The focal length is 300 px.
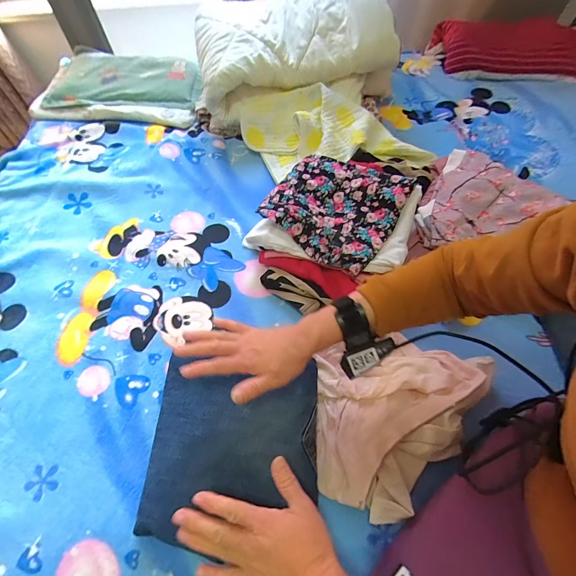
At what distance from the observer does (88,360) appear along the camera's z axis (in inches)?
20.90

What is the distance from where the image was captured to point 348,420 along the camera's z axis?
0.452m

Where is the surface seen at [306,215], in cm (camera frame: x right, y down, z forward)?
(3.3, -13.3, 55.6)

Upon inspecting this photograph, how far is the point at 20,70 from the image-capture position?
129.1cm

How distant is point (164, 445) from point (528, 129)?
47.32 inches

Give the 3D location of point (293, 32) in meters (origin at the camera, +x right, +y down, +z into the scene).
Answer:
(0.013, -0.649, 0.771)

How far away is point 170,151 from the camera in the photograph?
2.645ft

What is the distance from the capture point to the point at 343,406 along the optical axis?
470 millimetres

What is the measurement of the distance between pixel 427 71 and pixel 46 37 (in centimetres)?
134.8

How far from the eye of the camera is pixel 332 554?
11.44 inches

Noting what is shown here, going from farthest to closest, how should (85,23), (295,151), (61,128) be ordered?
(85,23) > (61,128) > (295,151)

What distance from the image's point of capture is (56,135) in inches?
33.68

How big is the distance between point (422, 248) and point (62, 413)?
709 mm

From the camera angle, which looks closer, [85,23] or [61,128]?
[61,128]

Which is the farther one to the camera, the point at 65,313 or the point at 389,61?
the point at 389,61

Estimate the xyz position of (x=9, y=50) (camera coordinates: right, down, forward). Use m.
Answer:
(-1.127, -0.960, 1.225)

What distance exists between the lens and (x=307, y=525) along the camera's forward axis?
1.003 feet

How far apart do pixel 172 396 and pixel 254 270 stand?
0.942ft

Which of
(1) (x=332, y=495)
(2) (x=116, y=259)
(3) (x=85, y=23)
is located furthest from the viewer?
(3) (x=85, y=23)

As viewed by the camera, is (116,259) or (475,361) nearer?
(475,361)

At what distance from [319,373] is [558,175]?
80.5 centimetres

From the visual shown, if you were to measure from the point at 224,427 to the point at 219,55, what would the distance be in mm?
866

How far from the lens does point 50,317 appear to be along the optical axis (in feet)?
1.889
